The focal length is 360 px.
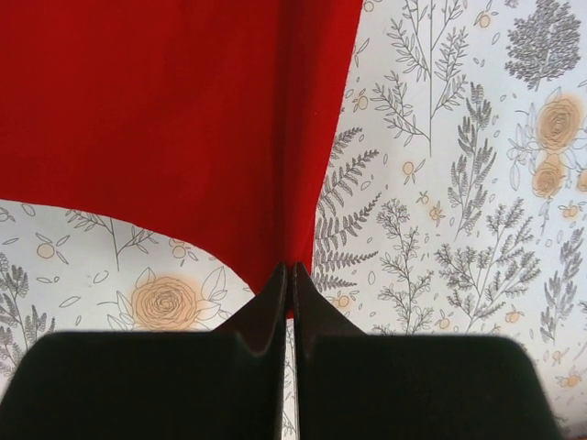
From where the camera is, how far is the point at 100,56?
0.541ft

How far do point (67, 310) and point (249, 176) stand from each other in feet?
0.477

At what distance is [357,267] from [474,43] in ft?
0.560

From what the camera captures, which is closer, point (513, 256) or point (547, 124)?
point (547, 124)

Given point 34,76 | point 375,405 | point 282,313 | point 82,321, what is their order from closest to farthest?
point 375,405, point 282,313, point 34,76, point 82,321

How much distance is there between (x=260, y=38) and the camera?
175 millimetres

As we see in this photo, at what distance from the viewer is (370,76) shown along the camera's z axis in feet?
0.749

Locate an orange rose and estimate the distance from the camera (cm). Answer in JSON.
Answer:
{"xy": [166, 303], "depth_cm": 23.6}

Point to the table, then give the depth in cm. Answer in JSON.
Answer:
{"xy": [459, 183], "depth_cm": 26.2}

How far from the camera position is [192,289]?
0.778 ft

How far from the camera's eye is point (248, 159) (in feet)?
0.617

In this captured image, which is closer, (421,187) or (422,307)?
(421,187)

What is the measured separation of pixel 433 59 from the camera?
9.23 inches

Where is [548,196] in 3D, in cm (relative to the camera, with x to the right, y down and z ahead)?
(20.3, -2.2, 28.4)

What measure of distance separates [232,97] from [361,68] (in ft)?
0.302

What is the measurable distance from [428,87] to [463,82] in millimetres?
27

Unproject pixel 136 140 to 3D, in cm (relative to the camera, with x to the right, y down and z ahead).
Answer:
(-7.9, -4.2, 17.9)

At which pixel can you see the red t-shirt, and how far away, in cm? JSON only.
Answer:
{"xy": [166, 120], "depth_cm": 18.0}

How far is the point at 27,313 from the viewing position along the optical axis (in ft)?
0.714

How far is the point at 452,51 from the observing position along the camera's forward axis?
0.236m
